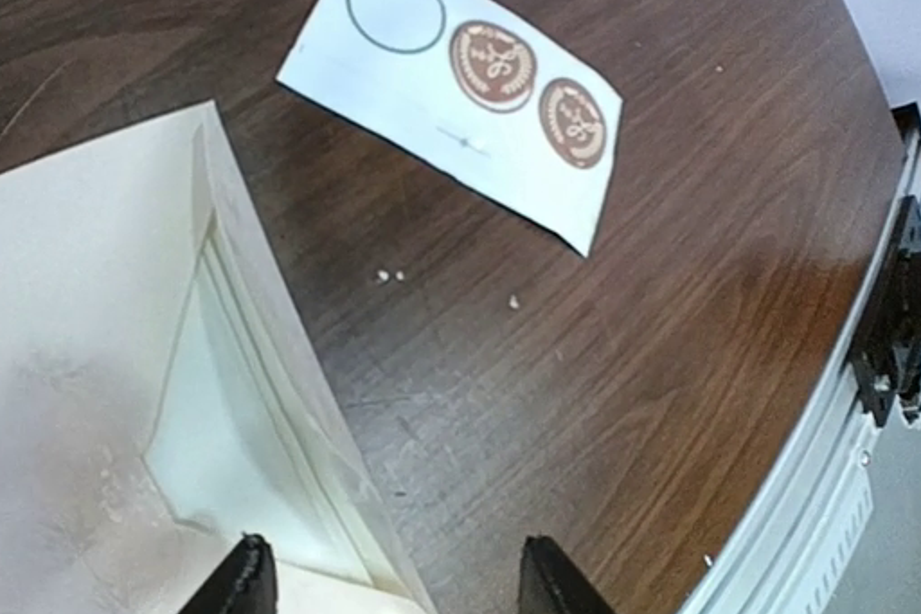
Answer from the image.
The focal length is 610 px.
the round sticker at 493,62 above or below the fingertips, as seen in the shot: above
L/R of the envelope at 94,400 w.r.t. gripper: left
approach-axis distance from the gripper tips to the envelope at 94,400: 1.5 in
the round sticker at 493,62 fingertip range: 5.9 in
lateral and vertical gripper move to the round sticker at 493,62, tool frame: right: 1.2 in; up: 2.6 in
